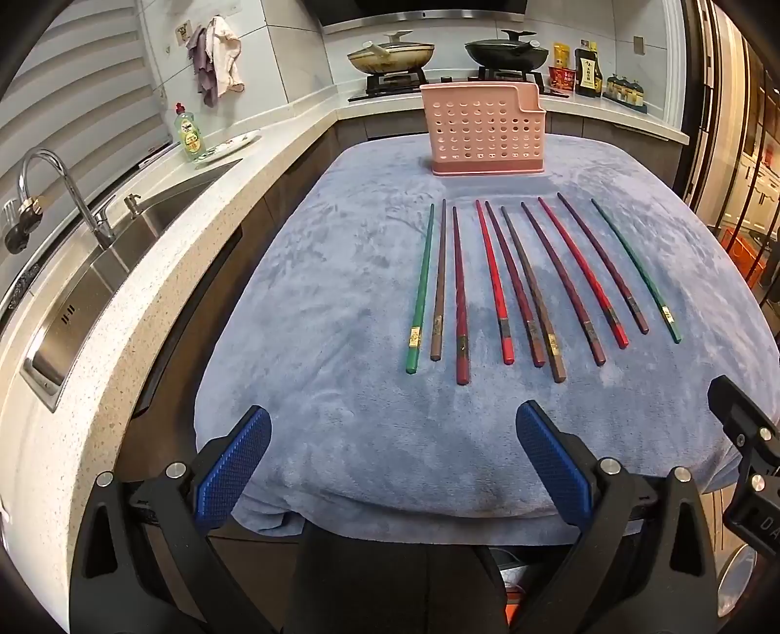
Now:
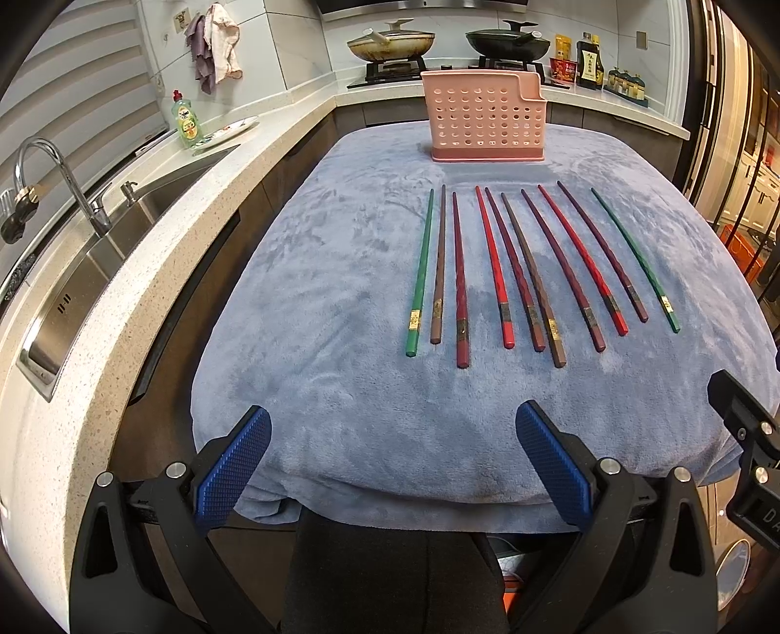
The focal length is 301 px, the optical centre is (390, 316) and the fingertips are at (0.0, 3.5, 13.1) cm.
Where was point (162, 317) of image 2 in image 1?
[165, 333]
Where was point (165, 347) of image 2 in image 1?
[168, 363]
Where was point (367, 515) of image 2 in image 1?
[368, 529]
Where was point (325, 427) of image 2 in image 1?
[326, 444]
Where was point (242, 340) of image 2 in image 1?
[244, 356]
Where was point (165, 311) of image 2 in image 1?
[168, 326]
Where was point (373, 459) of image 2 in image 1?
[374, 475]
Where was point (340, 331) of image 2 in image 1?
[341, 349]
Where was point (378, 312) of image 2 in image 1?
[379, 329]
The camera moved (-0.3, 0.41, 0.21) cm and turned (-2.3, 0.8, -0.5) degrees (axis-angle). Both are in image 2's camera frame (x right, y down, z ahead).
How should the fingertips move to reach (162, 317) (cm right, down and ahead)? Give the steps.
Match in image 1: (165, 333)
Lens distortion: too large to triangulate
Estimated depth ≈ 24.2 cm
Right of the camera ≈ -23.3 cm
Down from the camera ≈ 0.1 cm
From the fingertips = (right, down, depth) - fingertips = (-23.3, 0.1, 24.2) - (0.0, 3.5, 13.1) = (-23.3, -3.4, 11.1) cm
Between the fingers? no
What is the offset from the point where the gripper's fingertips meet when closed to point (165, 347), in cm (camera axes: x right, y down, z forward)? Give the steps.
Match in image 1: (168, 363)
Lens distortion: too large to triangulate
Estimated depth ≈ 24.3 cm
Right of the camera ≈ -23.1 cm
Down from the camera ≈ 3.2 cm
From the fingertips = (right, down, depth) - fingertips = (-23.1, 3.2, 24.3) - (0.0, 3.5, 13.1) = (-23.1, -0.3, 11.2) cm
Between the fingers? no
